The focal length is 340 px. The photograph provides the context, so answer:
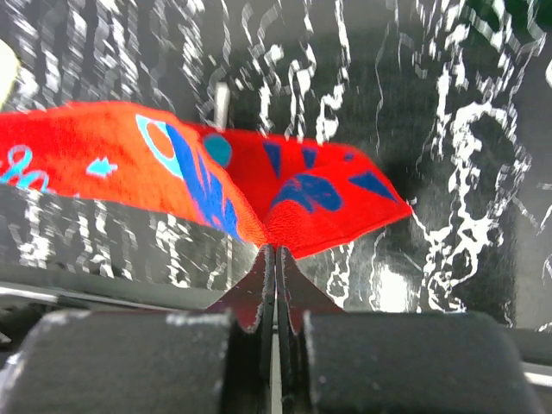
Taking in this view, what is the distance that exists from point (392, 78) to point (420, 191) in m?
0.12

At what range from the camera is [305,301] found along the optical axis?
87mm

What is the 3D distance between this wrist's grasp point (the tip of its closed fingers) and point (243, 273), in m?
0.27

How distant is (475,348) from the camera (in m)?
0.03

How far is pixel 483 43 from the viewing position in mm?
320

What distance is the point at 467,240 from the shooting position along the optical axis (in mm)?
335

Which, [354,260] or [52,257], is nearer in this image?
[354,260]

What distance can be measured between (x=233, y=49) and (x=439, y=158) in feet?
0.87

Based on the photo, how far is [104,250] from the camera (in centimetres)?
48.8

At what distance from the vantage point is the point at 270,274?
112 mm

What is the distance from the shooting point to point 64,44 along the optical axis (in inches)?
19.18

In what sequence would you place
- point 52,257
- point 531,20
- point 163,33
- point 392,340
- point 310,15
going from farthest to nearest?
point 52,257
point 163,33
point 310,15
point 531,20
point 392,340

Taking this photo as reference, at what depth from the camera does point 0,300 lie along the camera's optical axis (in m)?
0.55

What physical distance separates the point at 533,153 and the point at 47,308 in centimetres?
67.3

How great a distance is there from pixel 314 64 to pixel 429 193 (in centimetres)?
18.7

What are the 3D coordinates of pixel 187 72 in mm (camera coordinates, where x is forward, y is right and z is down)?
(425, -116, -174)

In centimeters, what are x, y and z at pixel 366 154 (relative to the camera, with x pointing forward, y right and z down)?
(36.1, 9.4, -6.0)

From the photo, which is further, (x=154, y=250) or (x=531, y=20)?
(x=154, y=250)

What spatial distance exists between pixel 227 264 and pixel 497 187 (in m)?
0.31

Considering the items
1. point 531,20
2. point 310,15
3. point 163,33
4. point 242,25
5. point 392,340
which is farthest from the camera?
point 163,33

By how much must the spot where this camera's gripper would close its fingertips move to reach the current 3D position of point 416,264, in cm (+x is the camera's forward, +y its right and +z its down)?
(20.3, 14.5, 3.7)

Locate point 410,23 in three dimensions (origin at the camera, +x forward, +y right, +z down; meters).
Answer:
(0.339, 0.133, -0.190)

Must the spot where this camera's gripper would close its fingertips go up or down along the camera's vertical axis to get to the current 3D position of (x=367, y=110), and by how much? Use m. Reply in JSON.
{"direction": "up", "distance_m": 0.126}

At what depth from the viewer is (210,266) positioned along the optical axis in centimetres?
43.2

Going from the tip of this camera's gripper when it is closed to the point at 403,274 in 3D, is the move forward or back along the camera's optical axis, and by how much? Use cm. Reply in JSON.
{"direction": "forward", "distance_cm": 20.8}

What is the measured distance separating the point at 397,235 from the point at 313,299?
0.959 feet

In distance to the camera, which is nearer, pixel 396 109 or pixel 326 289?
pixel 396 109
